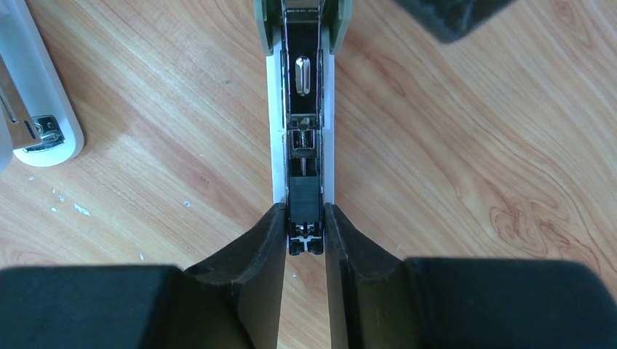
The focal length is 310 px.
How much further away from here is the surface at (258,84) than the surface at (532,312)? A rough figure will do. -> 5 in
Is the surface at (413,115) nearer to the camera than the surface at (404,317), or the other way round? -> the surface at (404,317)
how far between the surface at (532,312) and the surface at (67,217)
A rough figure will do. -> 8 in
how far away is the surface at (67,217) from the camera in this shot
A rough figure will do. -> 6 in
